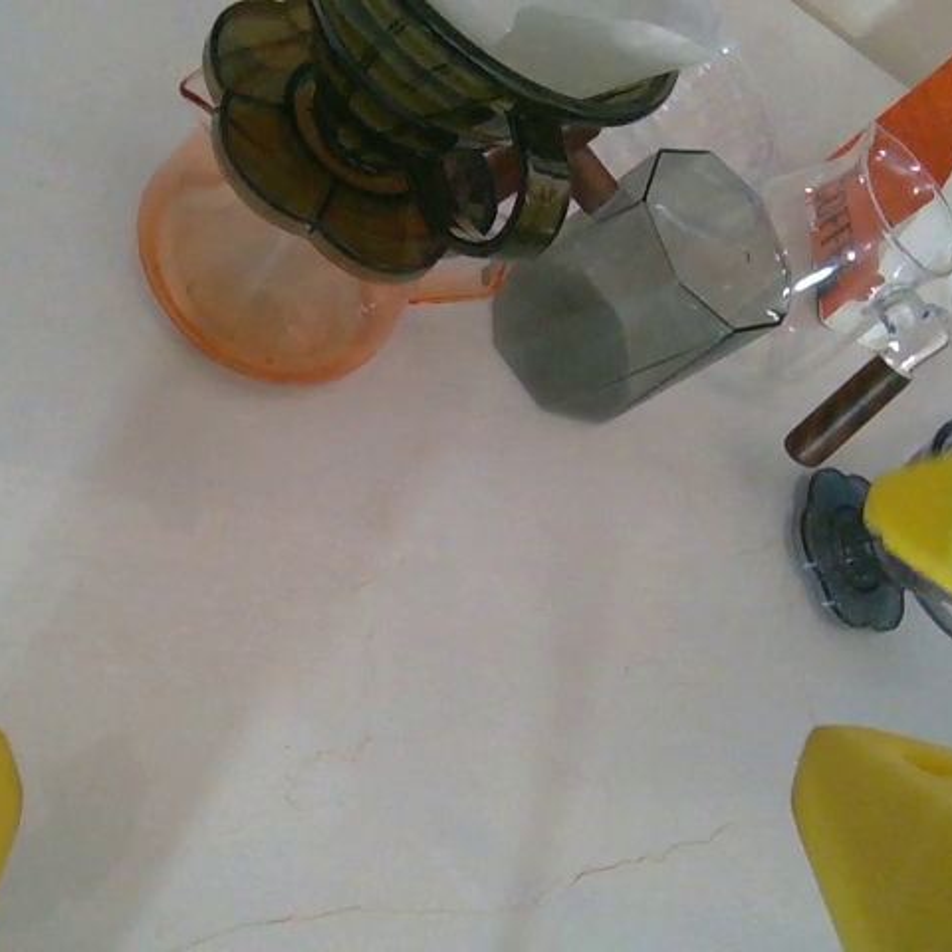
Measured horizontally, which is nearer the right border of the photo: the dark green dripper near (356, 139) or the white coffee filter near (582, 30)? -> the white coffee filter
Suppose the camera faces due south. Is the white coffee filter near (582, 30) on the east or west side of the dark green dripper near (356, 139)? -> west
